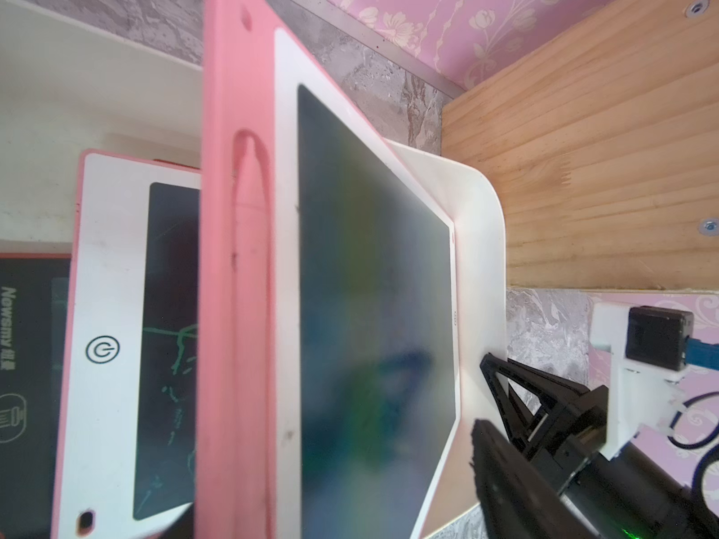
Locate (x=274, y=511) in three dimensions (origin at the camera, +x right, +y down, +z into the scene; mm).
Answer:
(-17, 47, 65)

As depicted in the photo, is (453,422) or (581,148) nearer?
(581,148)

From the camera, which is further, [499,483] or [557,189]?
[557,189]

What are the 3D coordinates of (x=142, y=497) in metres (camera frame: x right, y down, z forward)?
(-0.119, 0.118, 0.176)

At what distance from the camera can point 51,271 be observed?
6.25 inches

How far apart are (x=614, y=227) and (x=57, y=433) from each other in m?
0.349

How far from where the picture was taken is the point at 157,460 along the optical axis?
18.0cm

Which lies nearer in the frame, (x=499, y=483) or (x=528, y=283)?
(x=499, y=483)

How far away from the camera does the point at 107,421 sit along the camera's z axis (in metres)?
0.170

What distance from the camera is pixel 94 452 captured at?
16.6 cm

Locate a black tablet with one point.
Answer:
[8, 349]

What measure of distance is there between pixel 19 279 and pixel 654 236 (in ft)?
1.171

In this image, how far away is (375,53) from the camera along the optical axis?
0.298 metres

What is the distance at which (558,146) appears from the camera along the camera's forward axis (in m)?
0.238

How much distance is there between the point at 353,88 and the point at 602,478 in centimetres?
34.5

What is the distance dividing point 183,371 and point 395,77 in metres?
0.307

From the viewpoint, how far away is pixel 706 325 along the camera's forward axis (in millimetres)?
476

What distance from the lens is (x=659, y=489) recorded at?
0.599ft
